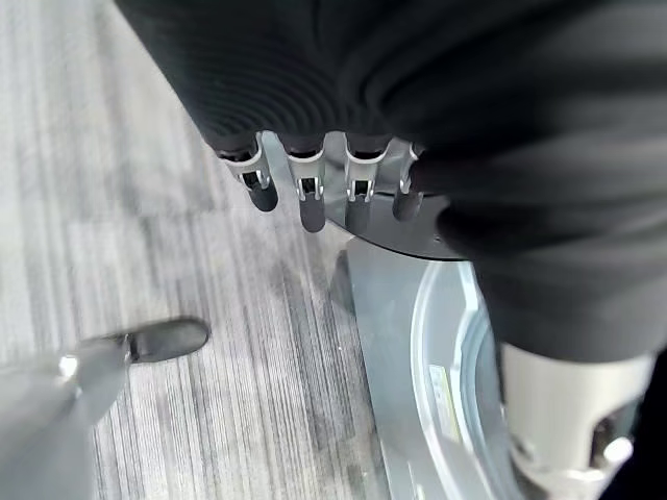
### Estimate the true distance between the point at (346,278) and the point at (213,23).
23.3 inches

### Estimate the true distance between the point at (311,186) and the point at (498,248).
4.6 inches

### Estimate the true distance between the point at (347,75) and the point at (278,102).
0.9 inches

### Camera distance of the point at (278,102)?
3.2 inches

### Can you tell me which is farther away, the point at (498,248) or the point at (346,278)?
the point at (346,278)

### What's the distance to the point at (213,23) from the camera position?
2.4 inches

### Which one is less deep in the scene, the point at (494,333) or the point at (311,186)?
the point at (494,333)

